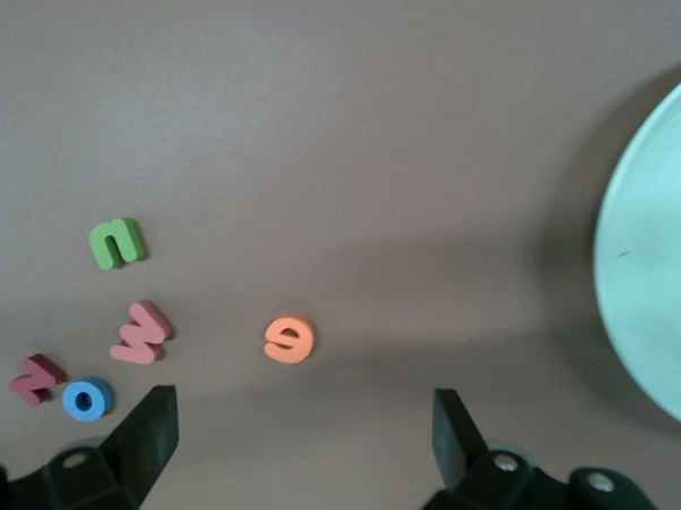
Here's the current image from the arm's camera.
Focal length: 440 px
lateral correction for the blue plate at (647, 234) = Right
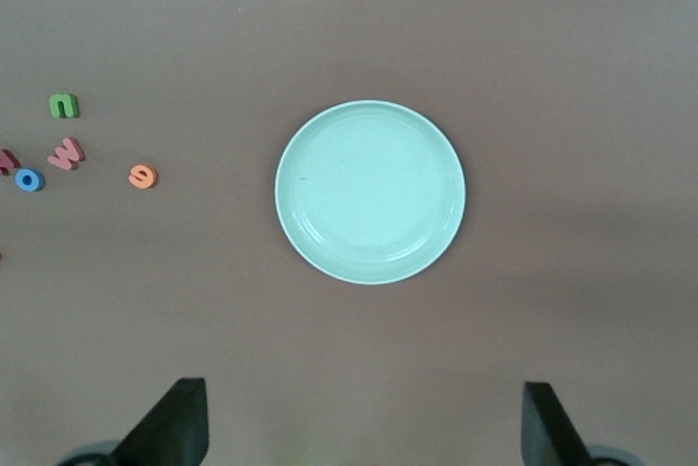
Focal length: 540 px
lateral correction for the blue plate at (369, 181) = Left
